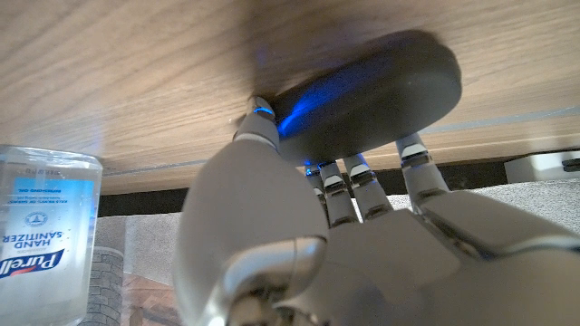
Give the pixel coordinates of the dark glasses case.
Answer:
(381, 91)

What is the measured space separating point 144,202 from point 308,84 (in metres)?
0.753

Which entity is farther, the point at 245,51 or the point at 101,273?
the point at 101,273

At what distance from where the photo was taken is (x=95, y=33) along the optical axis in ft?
0.281

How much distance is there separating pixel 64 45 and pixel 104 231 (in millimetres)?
827

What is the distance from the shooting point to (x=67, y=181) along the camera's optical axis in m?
0.236

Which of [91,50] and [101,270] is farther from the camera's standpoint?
[101,270]

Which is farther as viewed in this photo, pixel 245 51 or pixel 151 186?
pixel 151 186

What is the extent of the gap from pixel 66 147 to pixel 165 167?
0.125m

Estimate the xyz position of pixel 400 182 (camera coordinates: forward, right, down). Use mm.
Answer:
(429, 233, 18)

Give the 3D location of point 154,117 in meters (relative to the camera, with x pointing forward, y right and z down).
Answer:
(0.161, -0.109, -0.041)

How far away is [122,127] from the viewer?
177mm

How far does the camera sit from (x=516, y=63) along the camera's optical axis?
115 millimetres

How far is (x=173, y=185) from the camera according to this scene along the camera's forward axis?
545 millimetres

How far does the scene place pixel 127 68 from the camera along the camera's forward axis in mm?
107

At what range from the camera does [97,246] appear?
68.5 centimetres

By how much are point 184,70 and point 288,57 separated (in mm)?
57

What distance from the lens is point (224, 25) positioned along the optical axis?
84 millimetres
